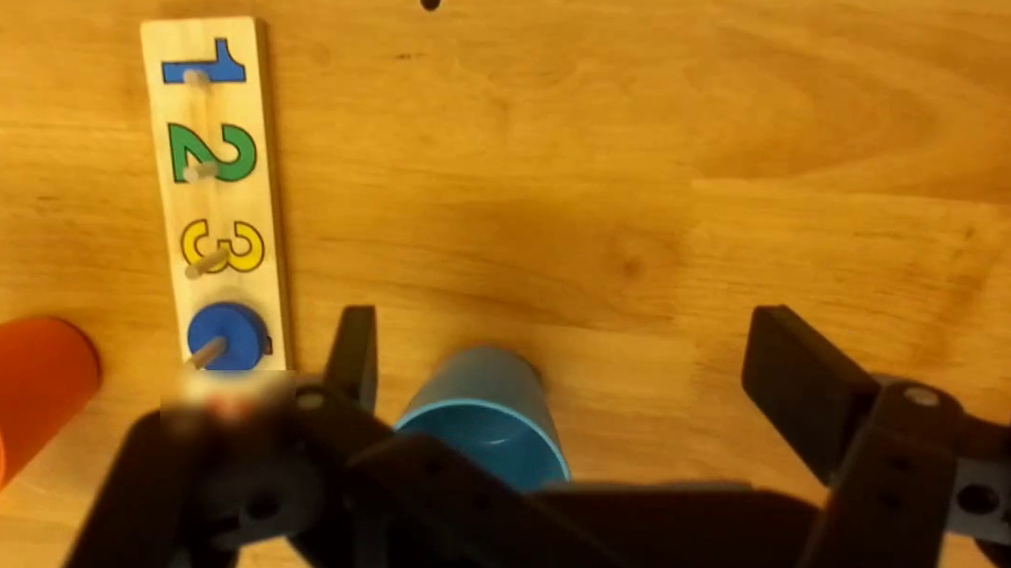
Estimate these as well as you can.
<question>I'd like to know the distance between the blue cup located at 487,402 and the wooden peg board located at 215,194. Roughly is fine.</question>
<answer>Roughly 16 cm in a straight line.</answer>
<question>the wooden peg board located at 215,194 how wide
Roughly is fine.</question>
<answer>Around 6 cm, I'd say.</answer>
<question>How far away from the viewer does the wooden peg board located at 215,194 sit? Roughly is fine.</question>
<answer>The depth is 33 cm.</answer>
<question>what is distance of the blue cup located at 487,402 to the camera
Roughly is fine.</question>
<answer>It's about 26 cm away.</answer>
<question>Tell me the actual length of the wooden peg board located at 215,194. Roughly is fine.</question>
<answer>close to 17 cm</answer>
